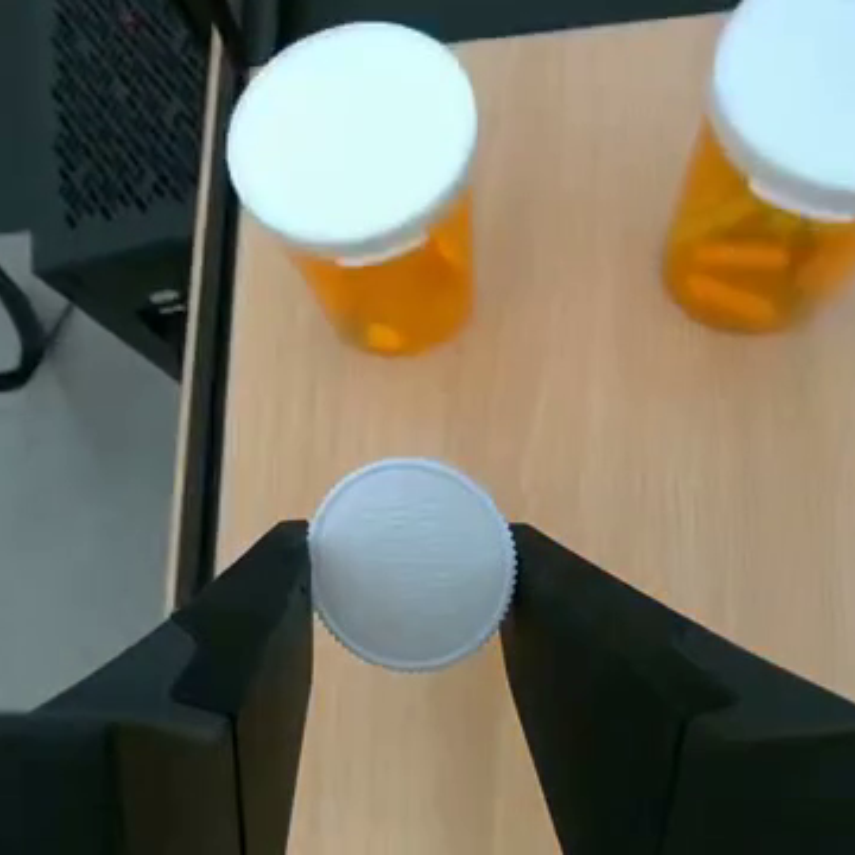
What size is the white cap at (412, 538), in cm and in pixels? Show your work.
Real span ≈ 2.5 cm
Endpoints: (412, 459), (412, 668)
Apparent span = 668 − 459 = 209 px
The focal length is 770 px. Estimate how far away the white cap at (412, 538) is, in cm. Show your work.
Distance = focal length × real span / apparent span = 770 × 2.5 / 209 = 9.2 cm
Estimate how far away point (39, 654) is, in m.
1.133
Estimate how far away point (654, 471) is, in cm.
17.0
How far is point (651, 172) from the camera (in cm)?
18.6
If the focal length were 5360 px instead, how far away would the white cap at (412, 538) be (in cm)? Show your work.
Distance = focal length × real span / apparent span = 5360 × 2.5 / 209 = 64.1 cm
